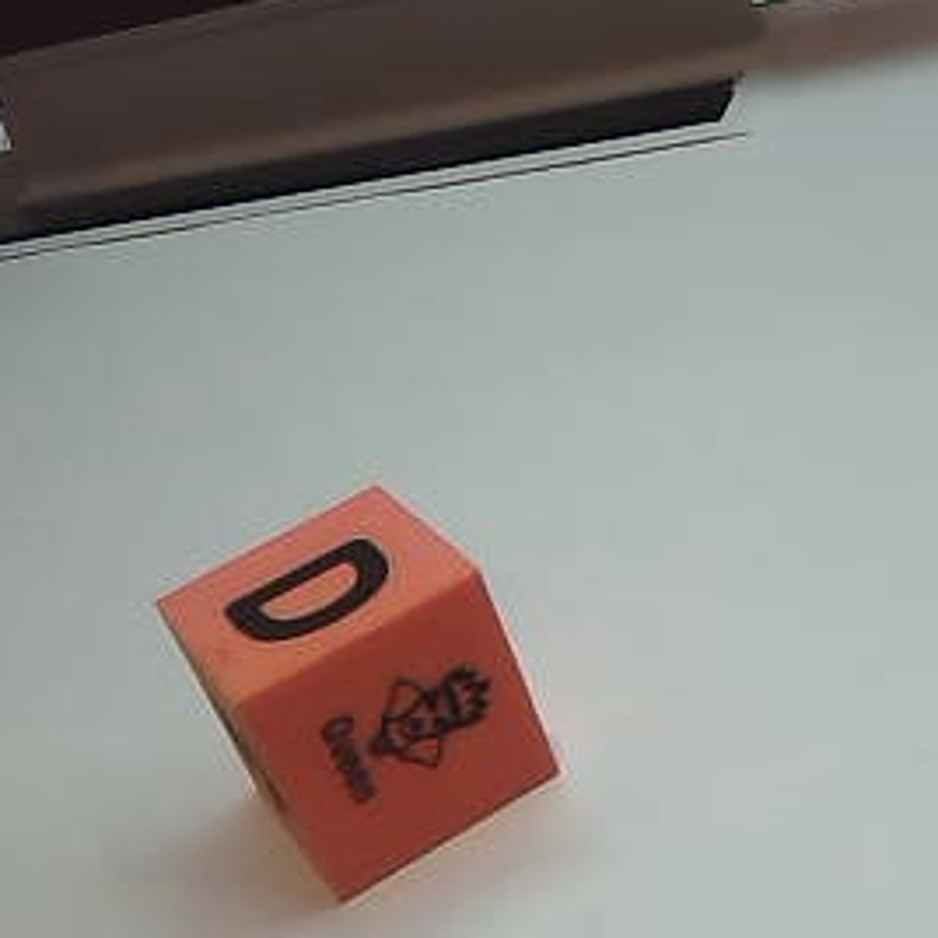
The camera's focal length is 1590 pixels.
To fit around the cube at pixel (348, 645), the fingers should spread 0.054 meters.
